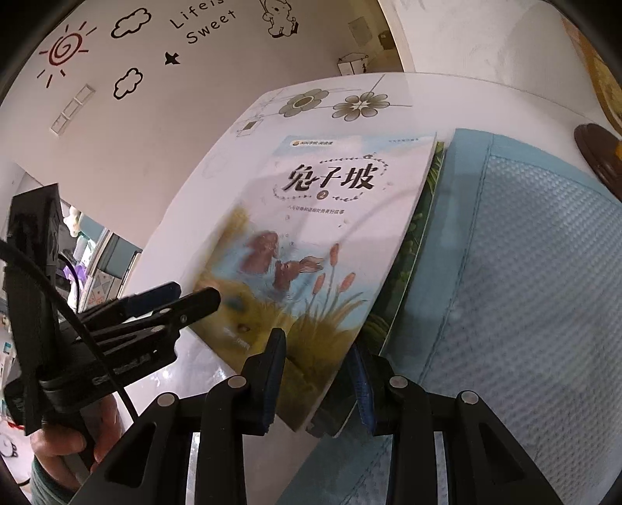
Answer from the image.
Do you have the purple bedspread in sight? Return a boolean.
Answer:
false
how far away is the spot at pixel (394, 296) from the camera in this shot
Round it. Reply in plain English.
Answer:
I'd estimate 5 inches.
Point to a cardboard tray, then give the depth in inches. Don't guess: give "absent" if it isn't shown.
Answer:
absent
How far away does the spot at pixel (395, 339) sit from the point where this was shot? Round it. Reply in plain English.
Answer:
The spot at pixel (395, 339) sits about 5 inches away.
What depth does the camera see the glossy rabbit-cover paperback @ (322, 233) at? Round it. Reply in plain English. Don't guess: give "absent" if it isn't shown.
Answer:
6 inches from the camera.
